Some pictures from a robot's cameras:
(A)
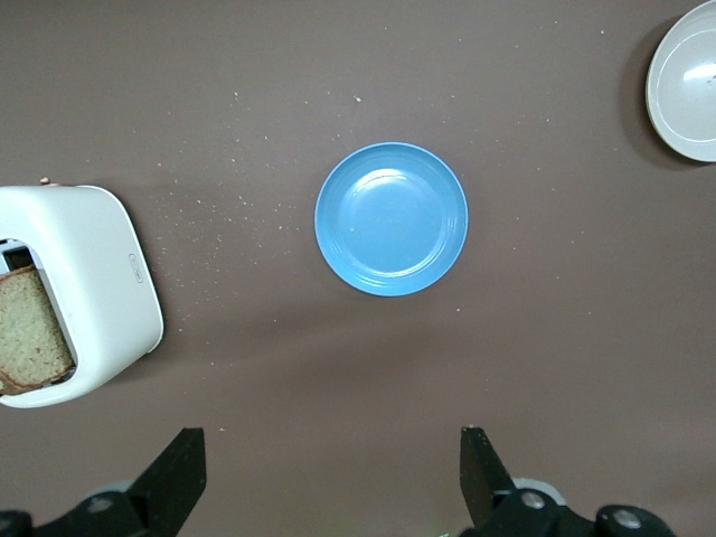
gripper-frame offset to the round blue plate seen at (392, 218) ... 5.0 cm to the right, then 9.8 cm up, then 42.0 cm forward
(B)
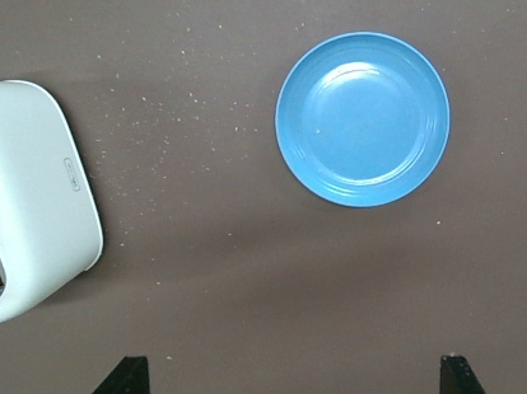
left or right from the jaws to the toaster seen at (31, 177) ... left
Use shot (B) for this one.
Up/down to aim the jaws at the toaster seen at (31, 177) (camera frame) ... up
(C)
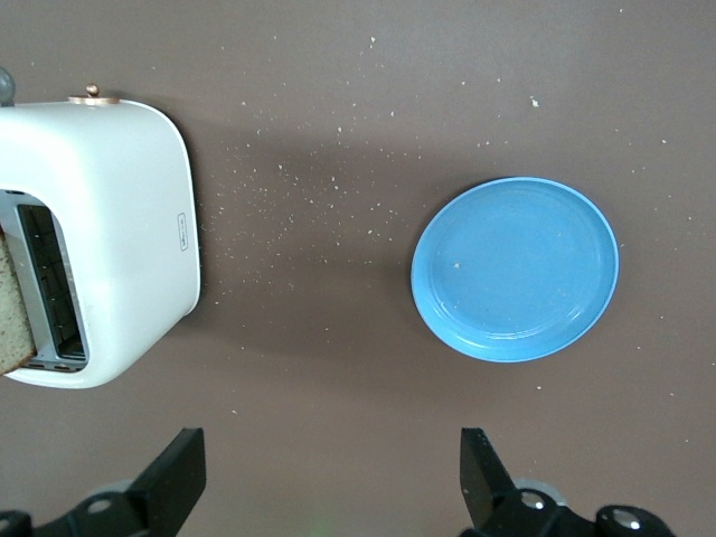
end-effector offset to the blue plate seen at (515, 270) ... 16.7 cm to the right, then 4.1 cm up, then 28.2 cm forward
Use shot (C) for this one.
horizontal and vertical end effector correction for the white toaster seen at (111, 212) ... 17.4 cm to the left, then 9.3 cm up
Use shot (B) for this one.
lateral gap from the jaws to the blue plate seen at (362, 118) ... 5.0 cm to the right
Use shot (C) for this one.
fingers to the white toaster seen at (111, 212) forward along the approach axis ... 16.0 cm
